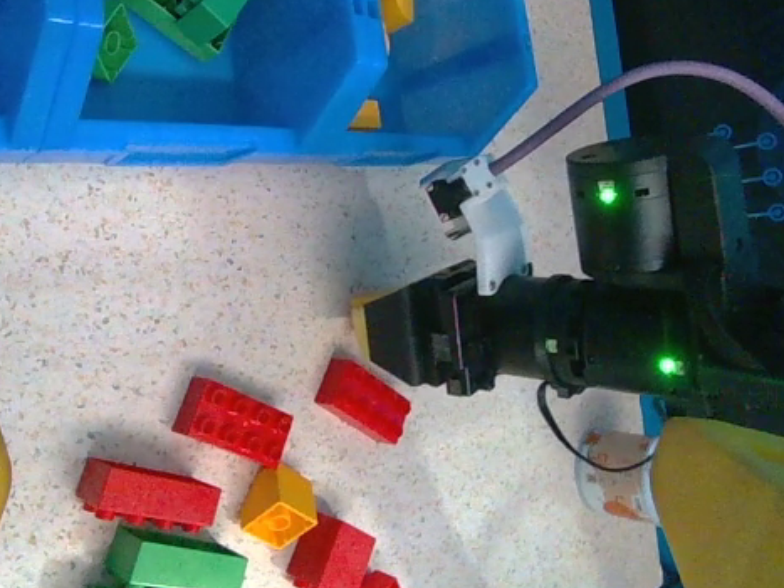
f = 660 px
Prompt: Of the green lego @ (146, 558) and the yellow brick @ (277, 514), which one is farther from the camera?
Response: the yellow brick

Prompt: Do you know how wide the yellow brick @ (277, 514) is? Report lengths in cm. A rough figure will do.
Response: 4 cm

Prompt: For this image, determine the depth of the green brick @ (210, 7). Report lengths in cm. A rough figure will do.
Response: 34 cm

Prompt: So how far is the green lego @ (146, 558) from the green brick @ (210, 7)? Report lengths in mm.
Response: 276 mm

